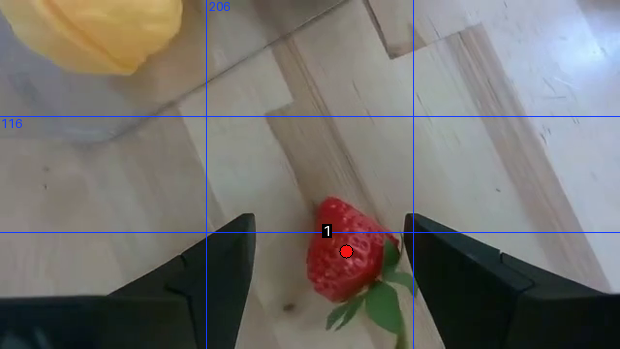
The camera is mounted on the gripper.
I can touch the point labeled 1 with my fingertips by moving 0 cm to the right, 0 cm down and 1 cm back.
